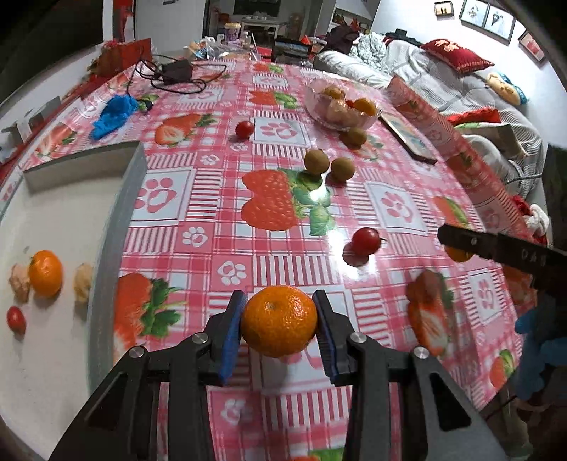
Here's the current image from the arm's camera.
> Determine the physical width of the mandarin @ (x=278, y=321).
0.035m.
> I need the actual distance from the tray @ (x=117, y=227) to the mandarin @ (x=278, y=321), not the on-screen one.
0.128m.
